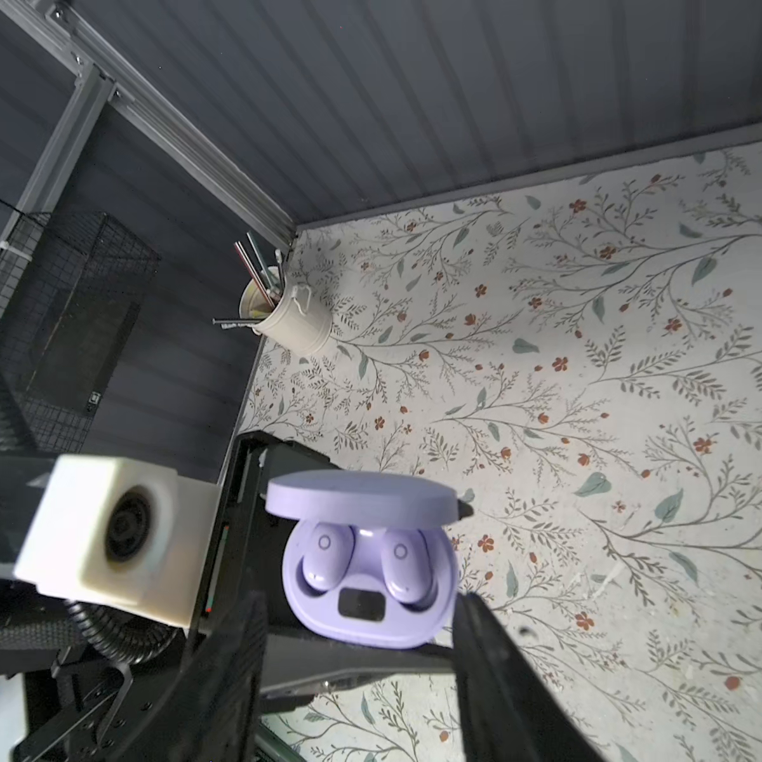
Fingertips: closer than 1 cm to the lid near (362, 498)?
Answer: No
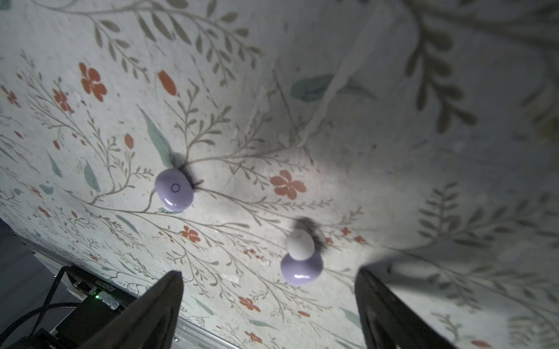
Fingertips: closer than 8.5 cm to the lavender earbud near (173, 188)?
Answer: Yes
